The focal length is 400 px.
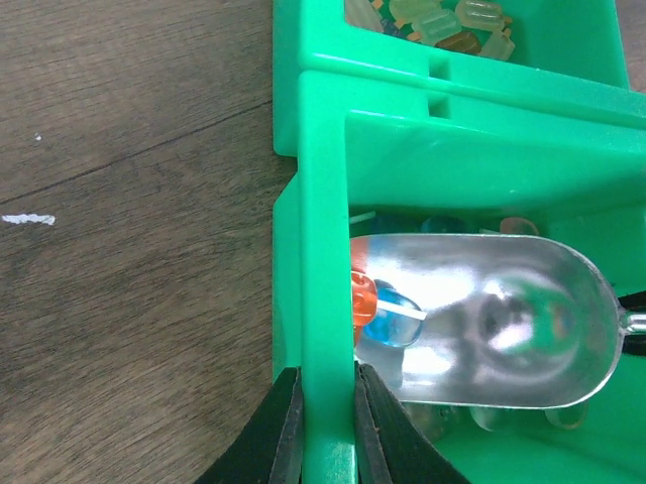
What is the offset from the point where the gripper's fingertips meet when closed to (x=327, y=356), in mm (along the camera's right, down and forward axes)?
(-1, -10, -9)

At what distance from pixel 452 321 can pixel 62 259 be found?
0.459 feet

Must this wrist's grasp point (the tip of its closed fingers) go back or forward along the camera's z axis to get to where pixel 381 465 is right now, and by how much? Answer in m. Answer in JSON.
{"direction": "back", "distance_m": 0.041}

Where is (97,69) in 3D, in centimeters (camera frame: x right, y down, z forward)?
(-8.6, -6.6, 14.7)

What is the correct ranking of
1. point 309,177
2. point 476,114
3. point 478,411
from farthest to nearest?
1. point 478,411
2. point 476,114
3. point 309,177

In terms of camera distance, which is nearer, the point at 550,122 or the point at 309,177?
the point at 309,177

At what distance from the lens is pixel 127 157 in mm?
145

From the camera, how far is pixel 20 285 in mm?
128

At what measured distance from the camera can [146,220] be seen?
144 mm

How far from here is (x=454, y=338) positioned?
146 millimetres

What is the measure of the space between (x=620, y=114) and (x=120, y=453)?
7.92 inches

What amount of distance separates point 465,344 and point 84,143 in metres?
0.16

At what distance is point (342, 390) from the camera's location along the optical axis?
8.6cm

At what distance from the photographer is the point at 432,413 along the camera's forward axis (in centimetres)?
16.8

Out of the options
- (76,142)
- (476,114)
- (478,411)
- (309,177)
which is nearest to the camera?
(309,177)

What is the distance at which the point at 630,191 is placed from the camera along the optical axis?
158mm

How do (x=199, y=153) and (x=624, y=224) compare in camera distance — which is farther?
(x=624, y=224)

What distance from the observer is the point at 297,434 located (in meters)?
0.07

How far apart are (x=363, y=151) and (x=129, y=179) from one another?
0.286 feet

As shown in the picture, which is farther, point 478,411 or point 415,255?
point 478,411

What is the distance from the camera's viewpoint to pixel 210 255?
15.0cm

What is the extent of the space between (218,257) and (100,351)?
51mm

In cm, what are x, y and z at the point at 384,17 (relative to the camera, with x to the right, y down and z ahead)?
(2.8, -11.1, 19.0)

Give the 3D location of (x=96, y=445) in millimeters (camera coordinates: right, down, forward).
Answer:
(-76, 66, 128)

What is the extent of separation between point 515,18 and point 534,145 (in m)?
0.14

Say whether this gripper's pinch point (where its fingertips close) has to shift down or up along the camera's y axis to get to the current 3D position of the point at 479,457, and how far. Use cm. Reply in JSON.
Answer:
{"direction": "down", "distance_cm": 5.1}

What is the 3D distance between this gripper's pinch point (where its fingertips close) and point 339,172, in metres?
0.05
